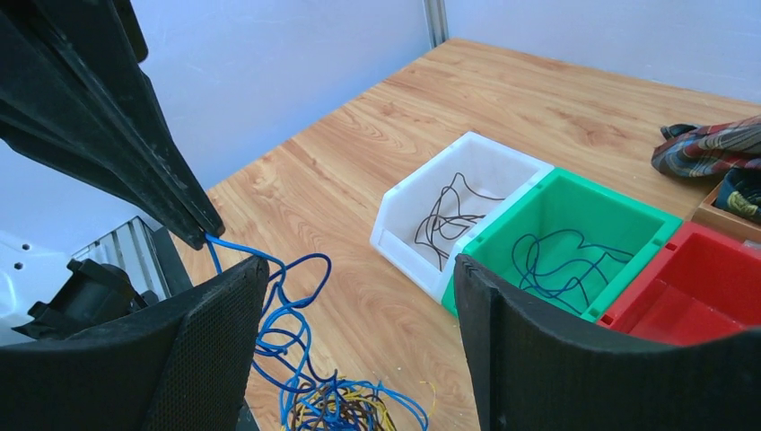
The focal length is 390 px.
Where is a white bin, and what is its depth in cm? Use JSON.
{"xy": [500, 171], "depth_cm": 46.2}
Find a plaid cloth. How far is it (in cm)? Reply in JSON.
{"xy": [714, 148], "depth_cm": 36.5}
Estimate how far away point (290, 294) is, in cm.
47.8
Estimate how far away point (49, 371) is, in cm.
4.9
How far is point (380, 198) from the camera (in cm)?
55.6
